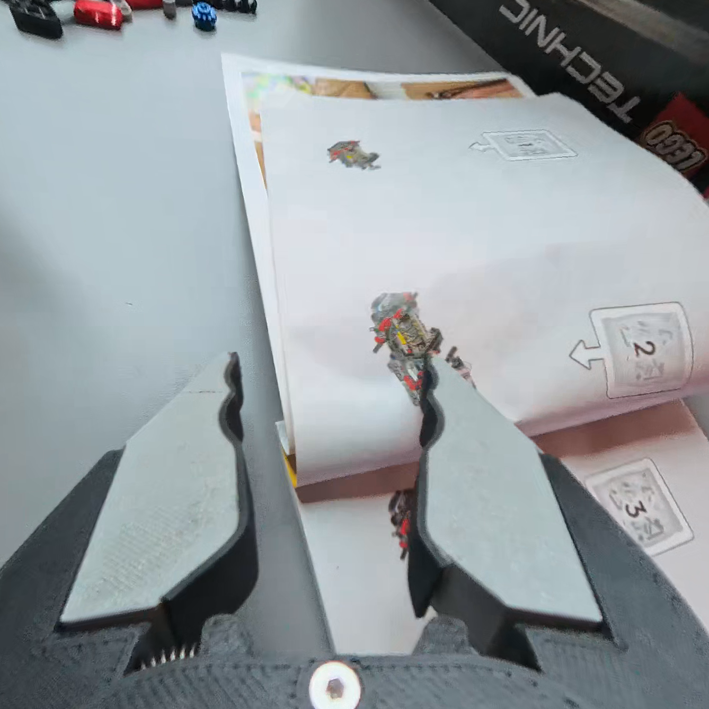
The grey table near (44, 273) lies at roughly 0.170 meters from the camera.
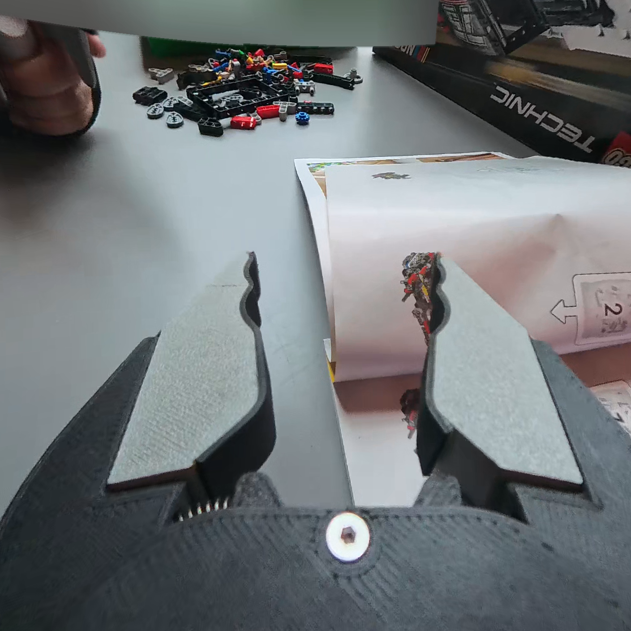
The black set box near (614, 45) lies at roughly 0.237 meters from the camera.
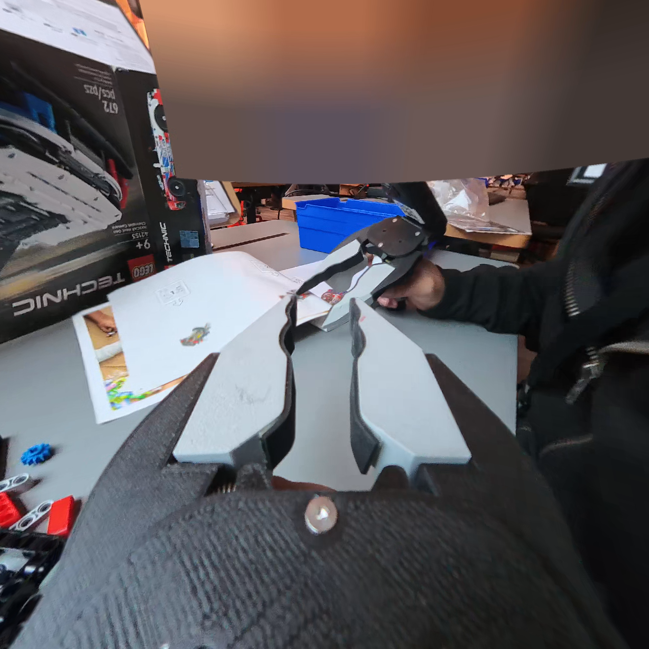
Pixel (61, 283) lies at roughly 0.313 meters from the camera.
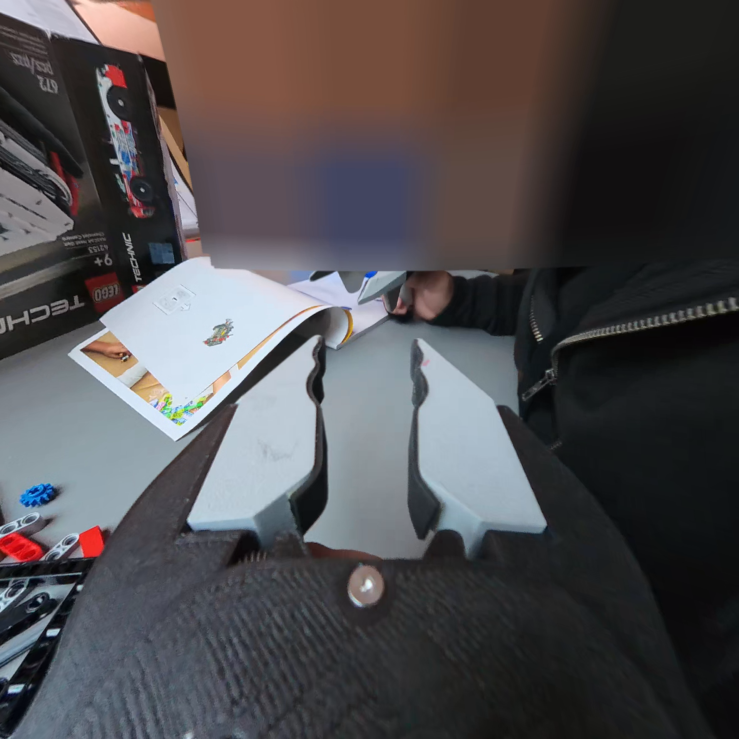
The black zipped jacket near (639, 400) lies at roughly 0.167 meters from the camera.
